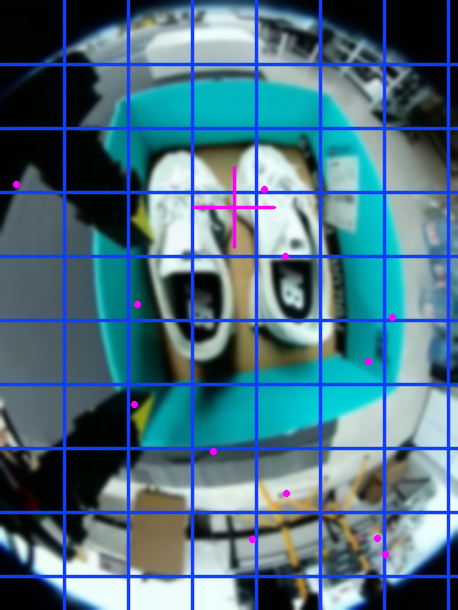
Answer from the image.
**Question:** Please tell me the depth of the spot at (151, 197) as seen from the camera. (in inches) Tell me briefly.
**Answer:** Depth: 7.7 inches.

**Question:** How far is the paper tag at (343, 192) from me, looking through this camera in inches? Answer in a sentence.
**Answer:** It's about 7.6 inches away.

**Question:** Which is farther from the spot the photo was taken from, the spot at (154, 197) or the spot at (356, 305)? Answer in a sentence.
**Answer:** It's the spot at (356, 305).

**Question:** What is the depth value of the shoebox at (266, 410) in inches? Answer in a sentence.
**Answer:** The depth is 7.4 inches.

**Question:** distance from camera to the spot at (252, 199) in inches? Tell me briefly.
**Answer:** Somewhere near 8.1 inches.

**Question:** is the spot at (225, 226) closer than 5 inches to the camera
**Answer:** No

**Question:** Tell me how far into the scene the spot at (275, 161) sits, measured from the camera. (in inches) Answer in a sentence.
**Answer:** I'd say 7.7 inches.

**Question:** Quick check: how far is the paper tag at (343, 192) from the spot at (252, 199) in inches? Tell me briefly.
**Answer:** About 5.1 inches apart.

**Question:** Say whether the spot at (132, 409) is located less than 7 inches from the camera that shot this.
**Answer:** Yes

